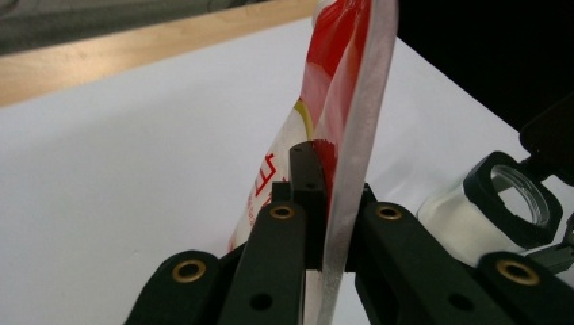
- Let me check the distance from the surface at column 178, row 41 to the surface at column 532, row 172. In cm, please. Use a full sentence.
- Measured point to point, the surface at column 178, row 41 and the surface at column 532, row 172 are 40.4 centimeters apart.
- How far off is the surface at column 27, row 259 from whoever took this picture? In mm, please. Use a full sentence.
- The estimated depth of the surface at column 27, row 259 from the camera is 184 millimeters.
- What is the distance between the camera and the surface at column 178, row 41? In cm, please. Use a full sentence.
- The distance between the lens and the surface at column 178, row 41 is 36.1 centimeters.
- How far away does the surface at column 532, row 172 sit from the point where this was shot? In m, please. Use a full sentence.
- The surface at column 532, row 172 sits 0.267 meters from the camera.
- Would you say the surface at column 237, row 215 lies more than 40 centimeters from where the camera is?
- no
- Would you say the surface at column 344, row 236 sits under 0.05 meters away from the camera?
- no
